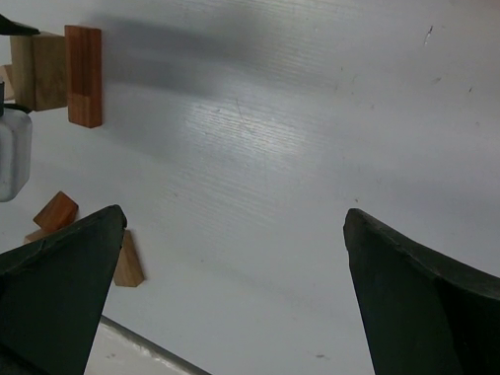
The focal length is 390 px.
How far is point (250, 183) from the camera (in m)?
0.322
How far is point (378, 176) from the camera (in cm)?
27.6
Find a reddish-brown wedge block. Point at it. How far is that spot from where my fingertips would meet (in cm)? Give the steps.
Where the fingertips would meet: pixel (232, 215), depth ≈ 14.9 cm
Reddish-brown wedge block: pixel (84, 47), depth ≈ 33.6 cm
Ahead = object depth - fingertip depth = 33.6 - 14.9 = 18.7 cm
Right of the fingertips ≈ -13.6 cm
Down from the fingertips ≈ -12.2 cm
Straight-line distance = √(ahead² + right² + down²) = √(18.7² + (-13.6)² + (-12.2)²) = 26.1 cm
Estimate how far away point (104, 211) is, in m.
0.134
